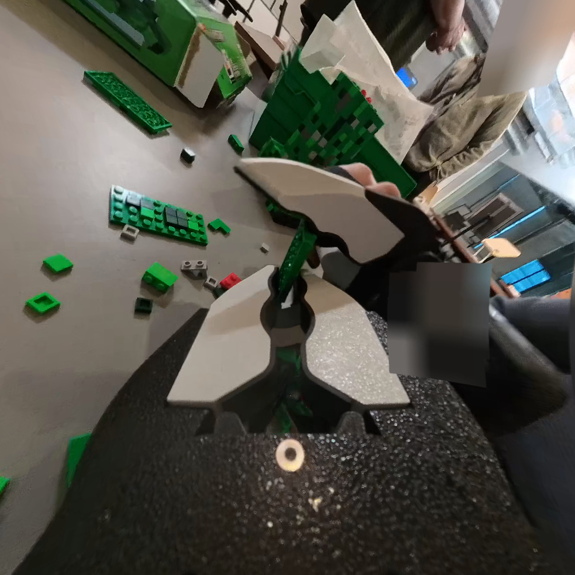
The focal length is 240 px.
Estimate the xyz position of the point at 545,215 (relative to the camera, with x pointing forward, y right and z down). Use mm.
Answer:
(4626, 4953, -1375)

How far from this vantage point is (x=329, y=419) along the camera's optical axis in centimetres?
7.3

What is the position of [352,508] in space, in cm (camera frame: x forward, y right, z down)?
(4.3, 1.2, 3.9)

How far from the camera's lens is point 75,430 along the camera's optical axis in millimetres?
94

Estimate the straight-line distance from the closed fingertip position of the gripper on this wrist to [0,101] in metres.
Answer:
0.205

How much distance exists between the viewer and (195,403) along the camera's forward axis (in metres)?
0.063

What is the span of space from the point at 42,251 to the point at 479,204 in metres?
6.406

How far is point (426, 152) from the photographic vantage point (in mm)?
1491

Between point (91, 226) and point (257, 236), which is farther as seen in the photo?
point (257, 236)

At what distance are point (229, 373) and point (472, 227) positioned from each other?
2670mm

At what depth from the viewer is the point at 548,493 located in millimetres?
192

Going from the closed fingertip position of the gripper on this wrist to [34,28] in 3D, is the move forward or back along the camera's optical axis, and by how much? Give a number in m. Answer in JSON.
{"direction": "forward", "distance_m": 0.058}

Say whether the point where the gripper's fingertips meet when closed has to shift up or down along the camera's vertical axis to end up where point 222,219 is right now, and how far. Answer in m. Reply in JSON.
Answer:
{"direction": "up", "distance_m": 0.055}

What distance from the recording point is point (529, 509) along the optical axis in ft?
0.662

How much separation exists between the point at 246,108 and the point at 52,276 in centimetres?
49.5

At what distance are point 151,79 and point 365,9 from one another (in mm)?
1087

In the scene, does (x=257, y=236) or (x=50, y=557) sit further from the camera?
(x=257, y=236)

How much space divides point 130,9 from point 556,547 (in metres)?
0.617

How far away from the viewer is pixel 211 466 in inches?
1.88

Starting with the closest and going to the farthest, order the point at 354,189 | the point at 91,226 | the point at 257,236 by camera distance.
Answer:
the point at 354,189, the point at 91,226, the point at 257,236

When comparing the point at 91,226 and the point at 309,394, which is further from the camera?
the point at 91,226

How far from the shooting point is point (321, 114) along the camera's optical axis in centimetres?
24.7

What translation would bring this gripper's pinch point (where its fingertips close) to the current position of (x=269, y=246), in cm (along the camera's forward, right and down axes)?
(11.0, -1.9, -3.3)

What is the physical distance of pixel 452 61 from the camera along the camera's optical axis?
14.850 feet

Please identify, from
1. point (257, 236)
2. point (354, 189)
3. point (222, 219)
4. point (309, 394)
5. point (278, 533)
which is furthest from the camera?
point (257, 236)

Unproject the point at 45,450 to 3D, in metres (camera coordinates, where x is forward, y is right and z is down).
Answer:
(0.086, -0.087, 0.058)

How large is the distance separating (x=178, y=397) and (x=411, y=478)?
56 millimetres
